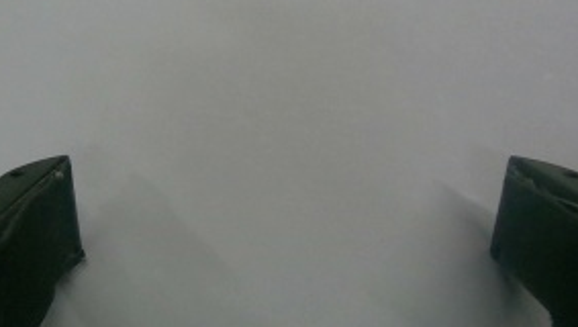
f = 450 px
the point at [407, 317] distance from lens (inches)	4
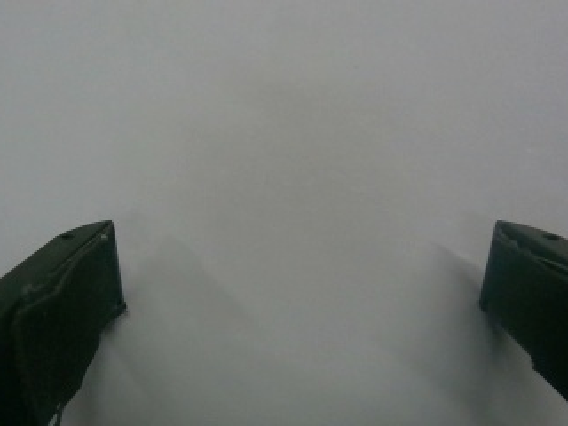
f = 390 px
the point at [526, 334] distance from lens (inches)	3
